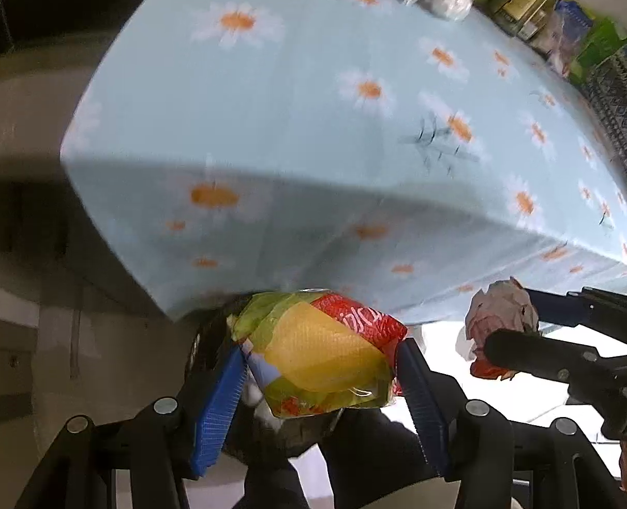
**What's the camera depth reading for the surface at (134, 26)?**
5.6 inches

**Guess how far the surface at (338, 31) is from the lens.**
7.8 inches

**Where along the depth axis is the surface at (437, 267), counting from the camera?**
11.3 inches

